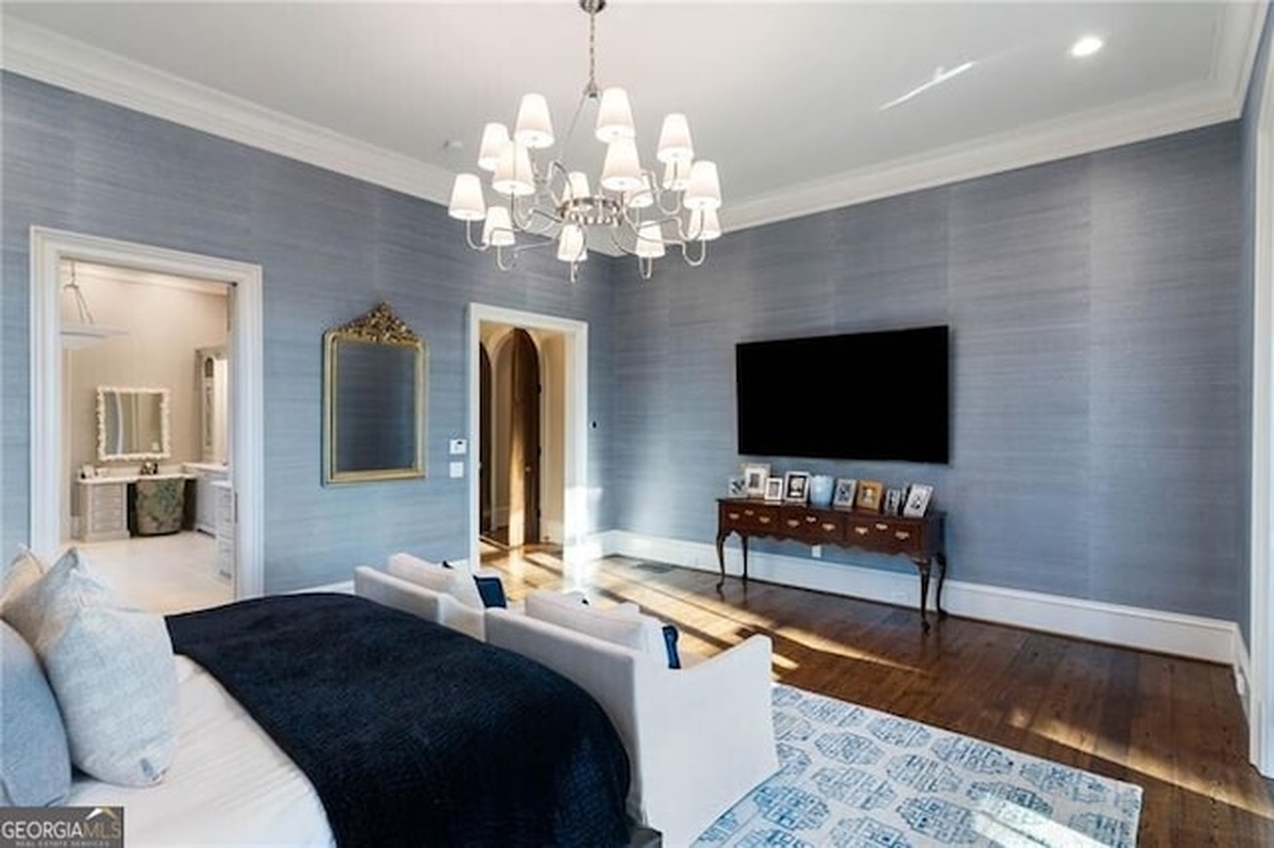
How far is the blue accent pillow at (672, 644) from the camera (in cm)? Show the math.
Edge pixels: (669, 624), (677, 669)
Actual span ≈ 16.6 cm
Span in the image = √((677 − 669)² + (669 − 624)²) = 46 px
Focal length ≈ 650 px
Depth = focal length × actual span ÷ span in the image = 650 × 16.6 ÷ 46 = 234.6 cm
